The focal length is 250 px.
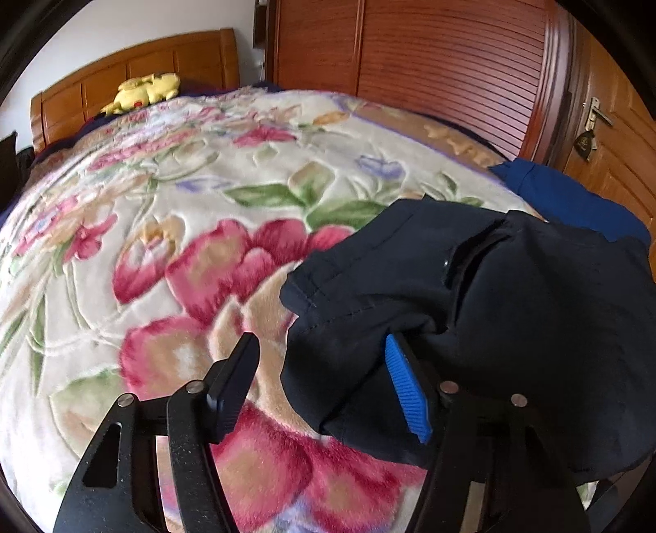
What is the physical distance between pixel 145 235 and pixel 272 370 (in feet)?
0.70

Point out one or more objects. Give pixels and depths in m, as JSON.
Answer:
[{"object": "black garment", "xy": [512, 320], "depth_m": 0.112}]

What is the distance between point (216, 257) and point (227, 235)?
0.104 feet

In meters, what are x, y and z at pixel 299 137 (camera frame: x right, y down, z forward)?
(-0.044, -0.269, 0.439)

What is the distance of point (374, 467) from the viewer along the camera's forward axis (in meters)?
0.10

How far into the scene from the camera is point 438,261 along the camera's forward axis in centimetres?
13.8

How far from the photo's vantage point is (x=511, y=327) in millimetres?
110

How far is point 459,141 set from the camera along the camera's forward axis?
427 millimetres

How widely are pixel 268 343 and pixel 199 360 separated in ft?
0.16

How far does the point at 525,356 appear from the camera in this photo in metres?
0.10

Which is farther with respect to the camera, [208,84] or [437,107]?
[208,84]

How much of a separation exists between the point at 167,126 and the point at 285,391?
93.2 centimetres

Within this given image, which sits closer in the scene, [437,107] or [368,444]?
[368,444]

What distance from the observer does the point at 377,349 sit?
0.379 ft

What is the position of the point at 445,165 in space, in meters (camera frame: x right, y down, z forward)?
(0.217, -0.195, 0.376)

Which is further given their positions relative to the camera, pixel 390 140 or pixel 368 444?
pixel 390 140

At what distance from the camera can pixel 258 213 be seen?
0.26 metres

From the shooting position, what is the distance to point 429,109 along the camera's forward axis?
615 mm
